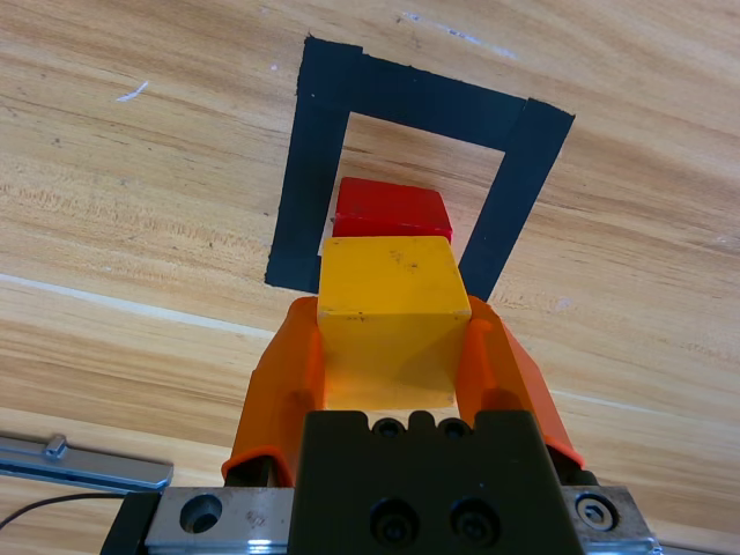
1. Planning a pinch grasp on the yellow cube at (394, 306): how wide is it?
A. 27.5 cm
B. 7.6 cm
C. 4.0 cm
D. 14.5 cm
C. 4.0 cm
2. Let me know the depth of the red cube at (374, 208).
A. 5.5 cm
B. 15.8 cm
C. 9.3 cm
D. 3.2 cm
B. 15.8 cm
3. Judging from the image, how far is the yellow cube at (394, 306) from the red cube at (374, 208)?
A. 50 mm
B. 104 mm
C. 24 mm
A. 50 mm
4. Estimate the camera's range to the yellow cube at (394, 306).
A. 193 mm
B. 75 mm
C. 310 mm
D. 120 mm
D. 120 mm
